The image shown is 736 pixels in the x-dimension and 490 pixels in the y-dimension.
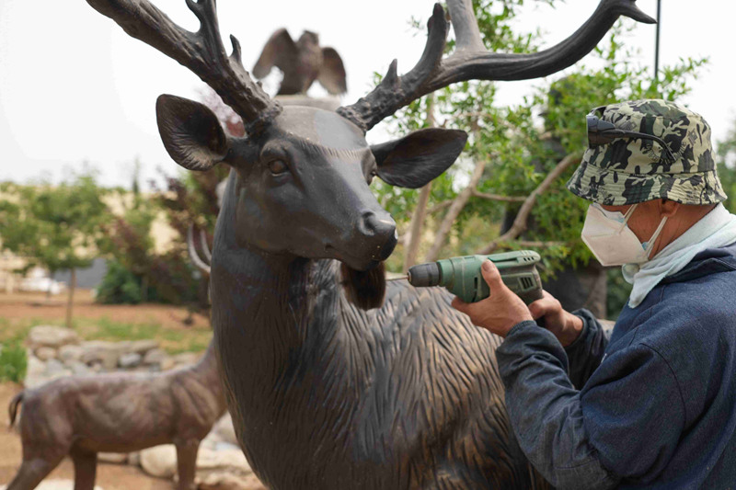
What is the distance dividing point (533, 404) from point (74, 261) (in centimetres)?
1474

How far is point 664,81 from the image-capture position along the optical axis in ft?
13.6

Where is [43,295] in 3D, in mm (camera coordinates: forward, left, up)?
(21969, 11168, -1743)

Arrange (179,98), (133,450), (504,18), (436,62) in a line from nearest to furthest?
(179,98) → (436,62) → (504,18) → (133,450)

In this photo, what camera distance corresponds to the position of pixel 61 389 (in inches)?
204

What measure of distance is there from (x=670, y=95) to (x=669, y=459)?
313cm

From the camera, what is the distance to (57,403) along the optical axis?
16.7ft

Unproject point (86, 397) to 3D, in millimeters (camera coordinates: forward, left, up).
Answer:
(5199, 2291, -1245)

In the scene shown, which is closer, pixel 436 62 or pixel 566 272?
pixel 436 62

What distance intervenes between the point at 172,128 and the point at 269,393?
0.93m

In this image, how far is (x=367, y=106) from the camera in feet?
7.43

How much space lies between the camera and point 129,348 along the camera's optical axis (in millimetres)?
11586

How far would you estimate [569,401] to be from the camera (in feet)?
5.00

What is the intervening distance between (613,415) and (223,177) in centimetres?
948

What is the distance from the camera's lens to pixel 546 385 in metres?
1.57

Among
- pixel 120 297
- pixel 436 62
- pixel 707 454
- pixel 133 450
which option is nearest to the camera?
pixel 707 454

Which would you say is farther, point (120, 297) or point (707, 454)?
point (120, 297)

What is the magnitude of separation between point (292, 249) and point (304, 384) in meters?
0.49

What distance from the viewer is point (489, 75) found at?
2.68 metres

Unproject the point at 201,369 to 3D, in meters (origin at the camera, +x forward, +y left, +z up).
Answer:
(5.67, 1.48, -1.10)

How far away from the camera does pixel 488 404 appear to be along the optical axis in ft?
7.32

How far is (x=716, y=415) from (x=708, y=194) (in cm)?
51

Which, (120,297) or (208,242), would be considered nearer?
(208,242)
